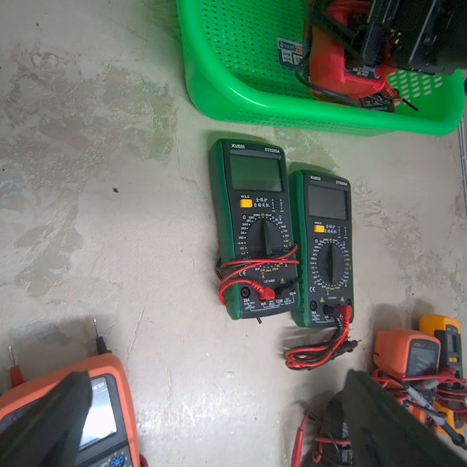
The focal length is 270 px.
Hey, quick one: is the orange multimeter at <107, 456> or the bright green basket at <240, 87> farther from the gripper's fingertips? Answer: The bright green basket
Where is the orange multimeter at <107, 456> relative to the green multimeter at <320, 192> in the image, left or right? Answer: Left
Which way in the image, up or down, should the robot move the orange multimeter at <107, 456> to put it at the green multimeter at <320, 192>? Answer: Up
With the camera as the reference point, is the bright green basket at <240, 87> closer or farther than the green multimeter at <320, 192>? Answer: Closer
